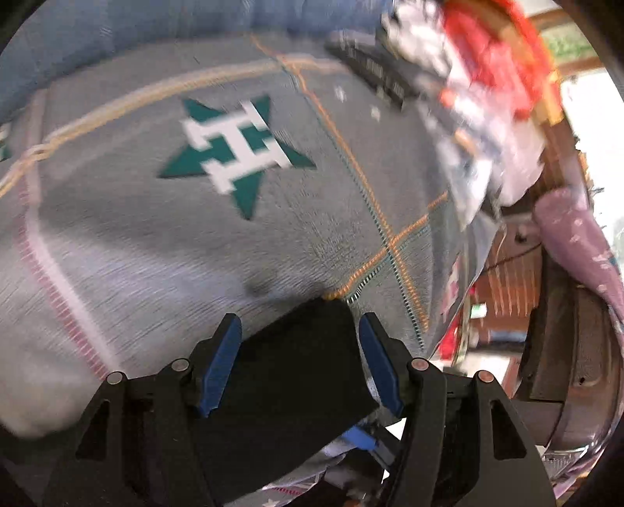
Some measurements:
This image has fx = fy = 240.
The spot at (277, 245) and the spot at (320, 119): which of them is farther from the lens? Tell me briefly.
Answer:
Probably the spot at (320, 119).
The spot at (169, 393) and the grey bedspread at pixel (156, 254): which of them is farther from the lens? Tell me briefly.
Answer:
Probably the grey bedspread at pixel (156, 254).
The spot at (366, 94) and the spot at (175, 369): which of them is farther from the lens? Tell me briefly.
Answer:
Probably the spot at (366, 94).
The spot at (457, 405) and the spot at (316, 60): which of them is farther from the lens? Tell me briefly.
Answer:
Probably the spot at (316, 60).
